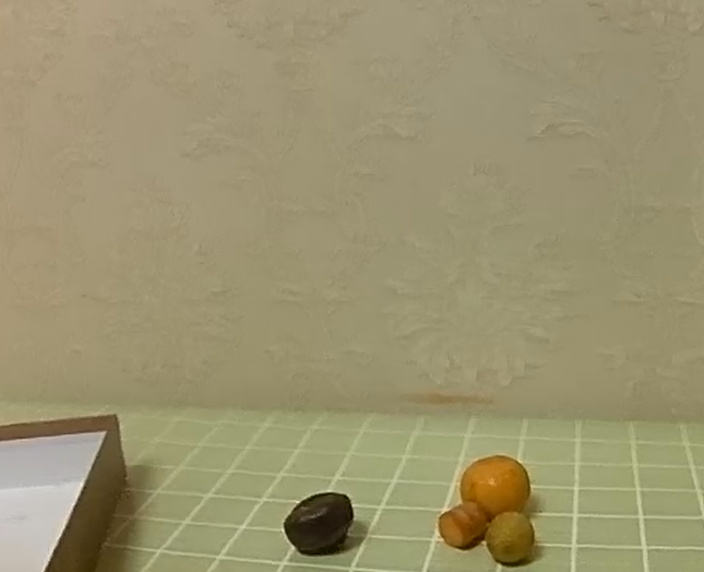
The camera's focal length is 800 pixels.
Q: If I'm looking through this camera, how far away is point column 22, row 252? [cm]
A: ~69 cm
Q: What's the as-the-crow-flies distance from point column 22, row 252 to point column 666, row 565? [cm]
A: ~58 cm
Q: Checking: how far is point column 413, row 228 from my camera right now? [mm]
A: ~595 mm
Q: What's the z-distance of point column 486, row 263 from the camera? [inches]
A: ~23 in
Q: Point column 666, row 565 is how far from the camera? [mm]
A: ~371 mm
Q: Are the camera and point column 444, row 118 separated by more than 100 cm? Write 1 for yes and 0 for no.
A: 0
